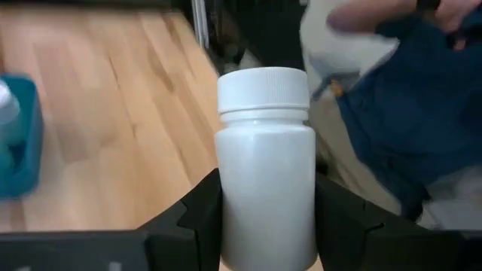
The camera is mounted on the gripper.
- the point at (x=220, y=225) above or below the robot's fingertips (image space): below
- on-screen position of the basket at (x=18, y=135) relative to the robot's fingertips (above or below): above
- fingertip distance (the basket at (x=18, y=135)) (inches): 12.7
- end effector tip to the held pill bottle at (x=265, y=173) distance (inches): 1.2
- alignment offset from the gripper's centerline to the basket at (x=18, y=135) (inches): left 10.7 / down 1.5
